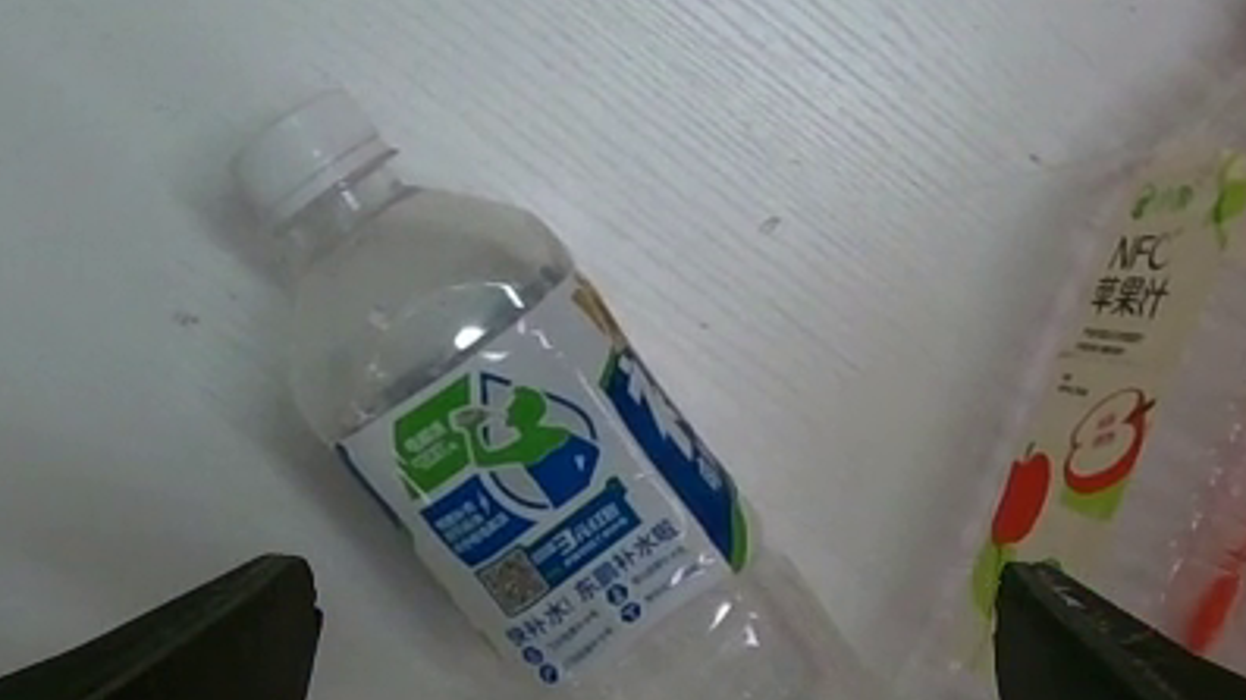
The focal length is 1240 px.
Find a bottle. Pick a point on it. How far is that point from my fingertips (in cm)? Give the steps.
Where the fingertips would meet: at (647, 587), depth: about 14.9 cm
Bottle: at (459, 365), depth: about 23.8 cm
Forward = object depth - fingertip depth = 23.8 - 14.9 = 8.9 cm
Right of the fingertips: about -3.9 cm
Down from the fingertips: about -3.3 cm
Total distance = sqrt(forward^2 + right^2 + down^2) = sqrt(8.9^2 + (-3.9)^2 + (-3.3)^2) = 10.3 cm
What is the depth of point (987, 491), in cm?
33.7
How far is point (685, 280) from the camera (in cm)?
31.0
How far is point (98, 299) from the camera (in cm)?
28.1
